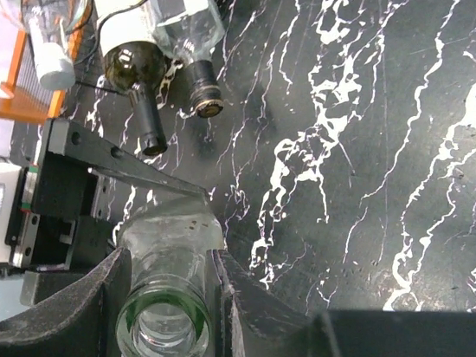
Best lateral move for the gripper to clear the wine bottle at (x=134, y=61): right.
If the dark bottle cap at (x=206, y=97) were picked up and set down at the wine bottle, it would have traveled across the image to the left.
